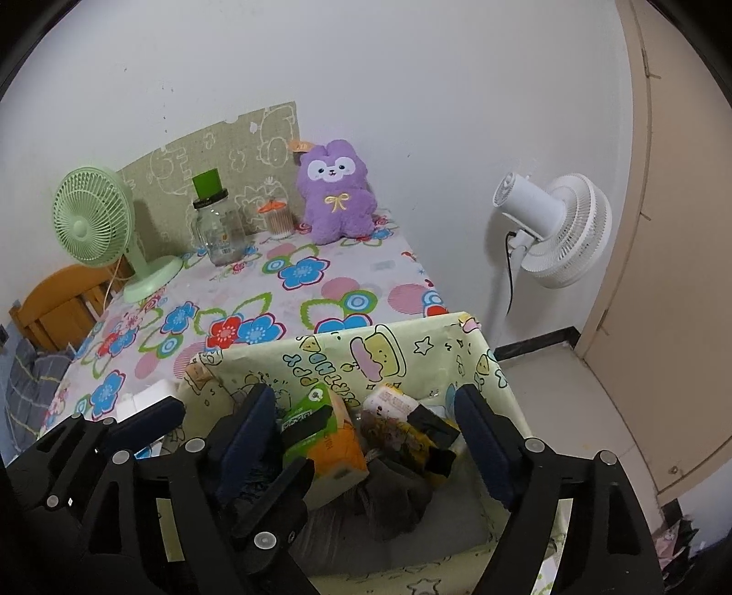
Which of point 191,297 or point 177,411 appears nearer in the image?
point 177,411

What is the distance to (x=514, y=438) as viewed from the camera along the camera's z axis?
7.3 cm

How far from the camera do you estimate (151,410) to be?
0.11 meters

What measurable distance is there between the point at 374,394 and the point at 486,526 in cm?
12.2

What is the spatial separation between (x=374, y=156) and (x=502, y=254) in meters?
0.47

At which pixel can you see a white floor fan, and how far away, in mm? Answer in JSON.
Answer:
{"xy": [553, 229], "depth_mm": 485}

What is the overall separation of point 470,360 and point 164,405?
18.0 centimetres

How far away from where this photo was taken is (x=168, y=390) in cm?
24.9

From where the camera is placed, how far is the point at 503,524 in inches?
4.58

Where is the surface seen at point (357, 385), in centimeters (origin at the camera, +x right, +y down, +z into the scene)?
(-0.4, 5.0, 19.2)

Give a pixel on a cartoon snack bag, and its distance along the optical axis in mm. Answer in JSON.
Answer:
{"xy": [402, 426], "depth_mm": 161}

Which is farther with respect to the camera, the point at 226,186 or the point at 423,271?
the point at 226,186

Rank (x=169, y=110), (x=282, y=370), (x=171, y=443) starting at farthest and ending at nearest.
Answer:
1. (x=169, y=110)
2. (x=282, y=370)
3. (x=171, y=443)

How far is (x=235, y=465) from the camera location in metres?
0.07

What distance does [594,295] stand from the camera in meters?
0.93

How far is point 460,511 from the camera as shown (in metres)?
0.15

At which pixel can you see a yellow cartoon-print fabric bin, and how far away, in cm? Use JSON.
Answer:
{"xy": [390, 348], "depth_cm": 17.7}

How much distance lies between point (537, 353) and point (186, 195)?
1420 millimetres

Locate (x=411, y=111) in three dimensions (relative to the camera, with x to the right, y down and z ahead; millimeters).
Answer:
(102, -436, 487)

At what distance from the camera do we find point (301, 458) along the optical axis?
0.10 meters
